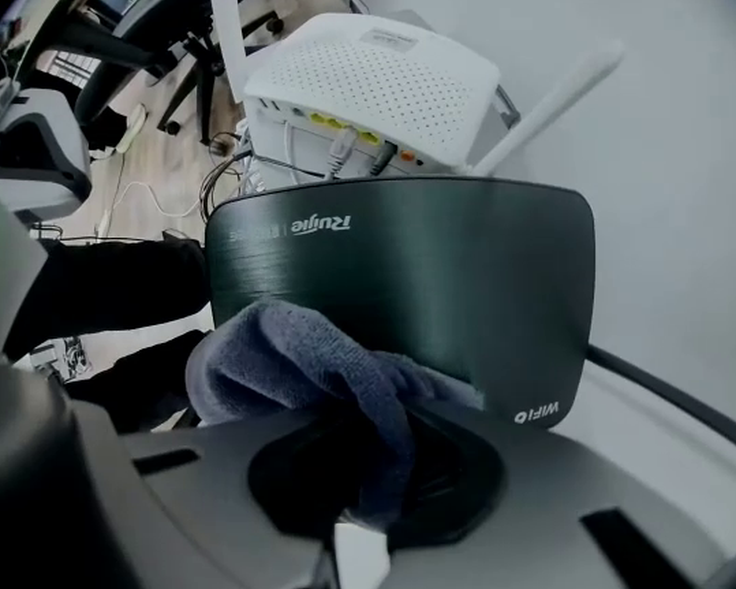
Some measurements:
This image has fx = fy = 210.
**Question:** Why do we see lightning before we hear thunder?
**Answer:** Light travels much faster than sound, so the flash reaches us first.

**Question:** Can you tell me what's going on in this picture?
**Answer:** A gripper holds a bluish-grey cloth against a dark Ruijie device, with a white router behind it and office chairs in the background.

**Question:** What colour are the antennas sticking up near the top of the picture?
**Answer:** White

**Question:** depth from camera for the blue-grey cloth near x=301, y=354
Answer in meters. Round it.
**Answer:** Measured from the camera, the blue-grey cloth near x=301, y=354 is 0.09 metres away.

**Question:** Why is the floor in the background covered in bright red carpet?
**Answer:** It isn't; it's a light wood-look floor.

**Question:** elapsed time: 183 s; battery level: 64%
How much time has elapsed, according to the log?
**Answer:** 183 s

